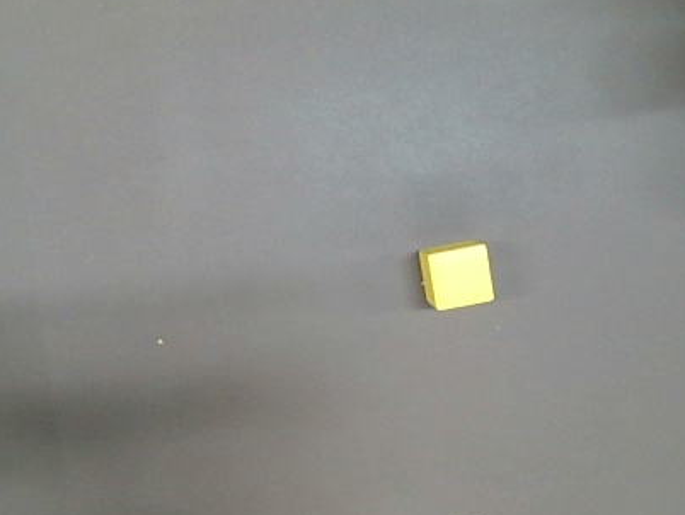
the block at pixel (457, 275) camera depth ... 0.551 metres.
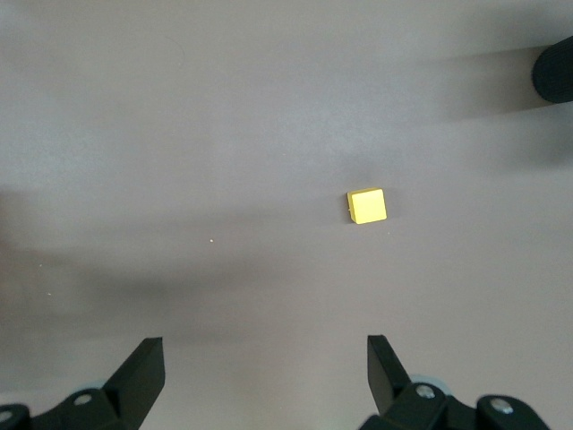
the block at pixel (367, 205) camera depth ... 0.545 metres.
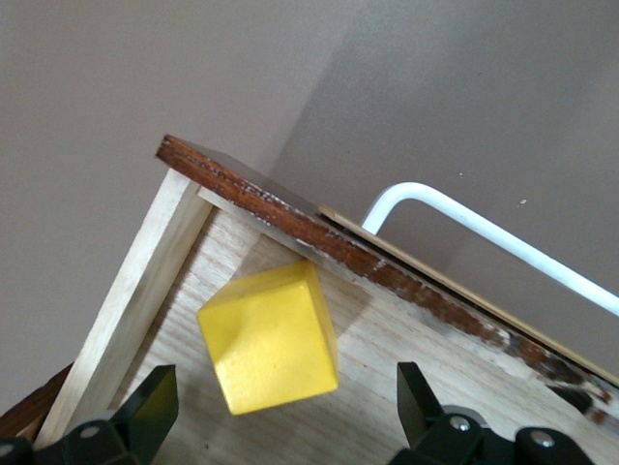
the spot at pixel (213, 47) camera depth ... 0.290 metres.
